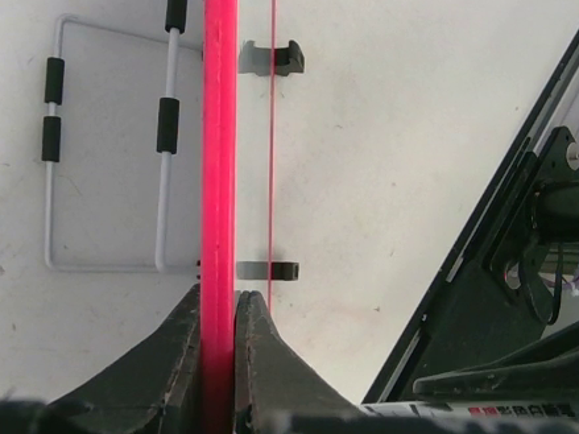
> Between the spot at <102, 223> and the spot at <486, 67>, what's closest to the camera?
Should be the spot at <102, 223>.
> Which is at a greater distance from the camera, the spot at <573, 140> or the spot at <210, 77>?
The spot at <573, 140> is more distant.
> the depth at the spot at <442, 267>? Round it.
The camera is 54cm from the spot at <442, 267>.
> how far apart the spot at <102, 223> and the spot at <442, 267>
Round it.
Estimated: 32cm.
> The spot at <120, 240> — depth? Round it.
Roughly 36cm.
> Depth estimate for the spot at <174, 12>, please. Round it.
Roughly 38cm from the viewpoint.
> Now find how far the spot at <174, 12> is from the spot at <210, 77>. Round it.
approx 31cm
